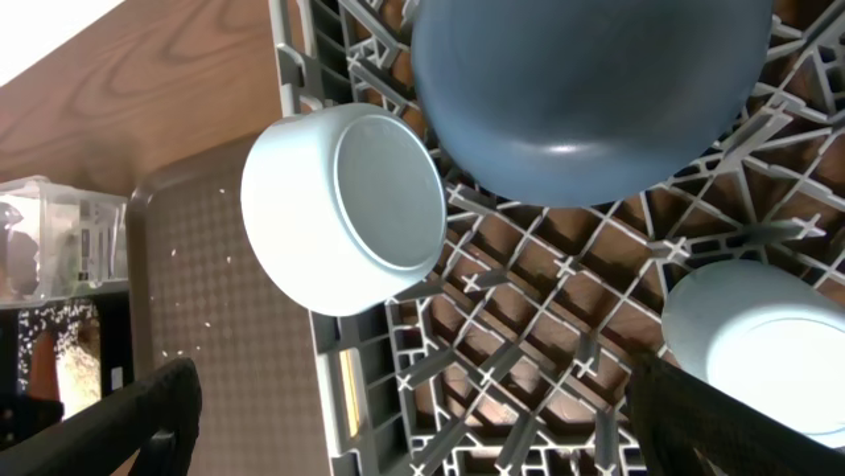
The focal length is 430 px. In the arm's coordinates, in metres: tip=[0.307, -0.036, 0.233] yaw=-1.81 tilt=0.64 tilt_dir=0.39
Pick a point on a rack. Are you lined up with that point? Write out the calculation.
Rack: pixel (530, 329)
Spot straight below the gripper: (549, 307)
Offset right in the picture ~ -0.014 m
Offset up in the picture ~ -0.017 m
Picture right, in the arm's axes = (cos(yaw), sin(yaw)) = (cos(-1.81), sin(-1.81)) = (-0.237, -0.972)
Picture up, in the arm's axes = (-sin(yaw), cos(yaw)) = (0.972, -0.237)
Move = offset right * picture right + offset up * picture up = -0.014 * (-0.237, -0.972) + (-0.017) * (0.972, -0.237) = (-0.013, 0.018) m
New position = tip + move = (0.307, -0.036) + (-0.013, 0.018) = (0.294, -0.018) m
Distance to move = sqrt((-0.013)**2 + 0.018**2) = 0.022 m
Lined up (within 0.02 m)? 0.022 >= 0.02, so no
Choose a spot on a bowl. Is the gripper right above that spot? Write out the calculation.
Bowl: pixel (351, 210)
Spot straight below the gripper: (549, 307)
Offset right in the picture ~ -0.063 m
Offset up in the picture ~ 0.053 m
Picture right, in the arm's axes = (cos(yaw), sin(yaw)) = (cos(-1.81), sin(-1.81)) = (-0.237, -0.972)
Picture up, in the arm's axes = (-sin(yaw), cos(yaw)) = (0.972, -0.237)
Move = offset right * picture right + offset up * picture up = -0.063 * (-0.237, -0.972) + 0.053 * (0.972, -0.237) = (0.066, 0.049) m
New position = tip + move = (0.307, -0.036) + (0.066, 0.049) = (0.373, 0.013) m
Distance to move = sqrt(0.066**2 + 0.049**2) = 0.082 m
Lined up (within 0.02 m)? 0.082 >= 0.02, so no
